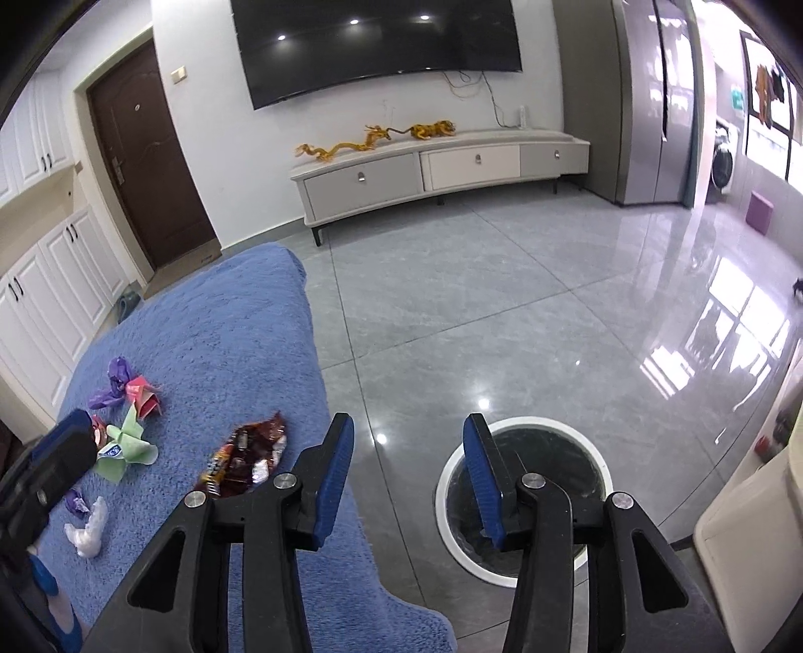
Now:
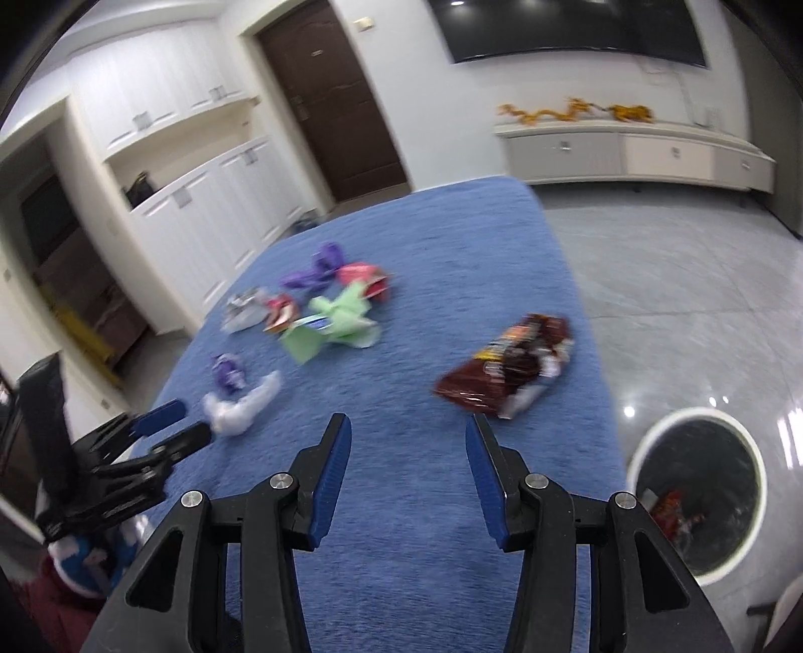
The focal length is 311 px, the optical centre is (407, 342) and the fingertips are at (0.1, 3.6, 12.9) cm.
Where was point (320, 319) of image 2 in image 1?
[115, 445]
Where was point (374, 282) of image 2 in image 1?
[147, 399]
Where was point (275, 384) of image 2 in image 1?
[102, 508]
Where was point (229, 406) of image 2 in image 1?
[81, 533]
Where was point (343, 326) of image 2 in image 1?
[130, 450]
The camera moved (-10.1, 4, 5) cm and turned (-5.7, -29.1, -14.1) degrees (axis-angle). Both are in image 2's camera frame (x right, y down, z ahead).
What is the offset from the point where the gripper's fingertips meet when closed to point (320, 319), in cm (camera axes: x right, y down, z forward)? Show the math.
Same point in image 1: (115, 445)
Lens distortion: too large to triangulate
Depth ≈ 27.5 cm
Right of the camera ≈ -7.9 cm
Down from the camera ≈ -2.1 cm
From the fingertips = (right, down, depth) - fingertips = (-7.9, -2.1, 27.5) - (0.1, 3.6, 12.9) = (-8.0, -5.7, 14.6) cm
Between the fingers? no
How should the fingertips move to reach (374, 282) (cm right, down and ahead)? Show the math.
Same point in image 1: (147, 399)
Lens distortion: large, but it has little effect on this depth
Corrected for the turn = (147, 399) rotated by (5.7, 29.1, 14.1) degrees = (346, 325)
Disparity in y = 325 - 282 = 43 px
Pixels from centre = 325 - 342 = -17 px
Depth = (focal length × move down - pixels from centre × move ahead) / disparity = (311 × 4 - (-17) × 5) / 43 = (1244 - (-85)) / 43 = 1329 / 43 = 30.9 cm
Right of the camera = (x - centre x) × depth / focal length = (374 - 407) × 30.9 / 311 = -3.3 cm
Down from the camera = (y - centre y) × depth / focal length = (282 - 342) × 30.9 / 311 = -6.0 cm
From the fingertips = (right, down, depth) - fingertips = (-3.3, -6.0, 30.9) - (0.1, 3.6, 12.9) = (-3.4, -9.6, 18.0) cm
Between the fingers? no
